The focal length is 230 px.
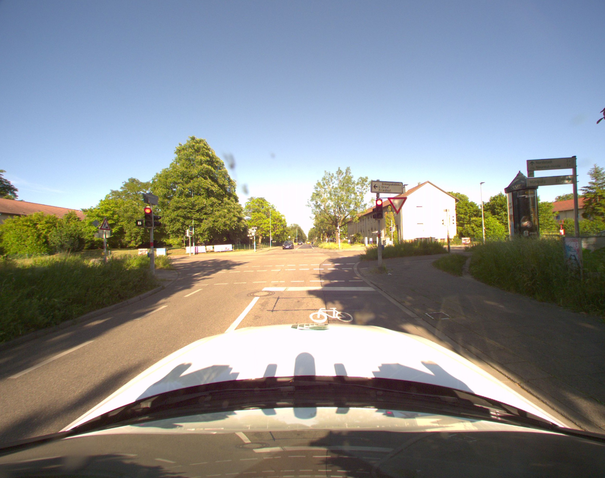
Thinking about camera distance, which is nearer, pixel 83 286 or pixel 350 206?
pixel 83 286

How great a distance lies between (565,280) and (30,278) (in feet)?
39.9

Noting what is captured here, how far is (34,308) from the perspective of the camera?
4.03 metres

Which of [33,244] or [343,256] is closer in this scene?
[343,256]

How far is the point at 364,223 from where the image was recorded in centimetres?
5681

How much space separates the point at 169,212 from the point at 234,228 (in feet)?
26.3

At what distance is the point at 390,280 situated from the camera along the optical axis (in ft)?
25.4

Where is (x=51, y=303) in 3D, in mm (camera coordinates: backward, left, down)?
(-4523, 5106, 1297)

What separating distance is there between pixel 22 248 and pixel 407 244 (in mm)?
46376

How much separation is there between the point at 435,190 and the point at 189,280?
39.0 metres

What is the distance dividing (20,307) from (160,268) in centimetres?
1015

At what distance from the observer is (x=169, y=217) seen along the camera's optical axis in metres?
28.8

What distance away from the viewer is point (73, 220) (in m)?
42.4

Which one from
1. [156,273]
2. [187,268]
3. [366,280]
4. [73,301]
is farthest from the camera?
[187,268]

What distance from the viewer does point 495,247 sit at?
7498 millimetres

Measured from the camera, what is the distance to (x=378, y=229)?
153 ft

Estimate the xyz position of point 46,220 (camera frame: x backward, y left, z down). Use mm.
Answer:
(-31969, 36719, -2423)

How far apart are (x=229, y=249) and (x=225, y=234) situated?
2.24 m

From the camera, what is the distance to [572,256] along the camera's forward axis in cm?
443

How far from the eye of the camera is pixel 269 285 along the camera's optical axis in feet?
24.5

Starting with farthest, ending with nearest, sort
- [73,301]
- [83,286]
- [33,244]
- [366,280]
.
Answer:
1. [33,244]
2. [366,280]
3. [83,286]
4. [73,301]

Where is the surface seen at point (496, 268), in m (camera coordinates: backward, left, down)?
(-6.46, -5.41, 0.87)

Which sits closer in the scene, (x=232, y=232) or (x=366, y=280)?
(x=366, y=280)
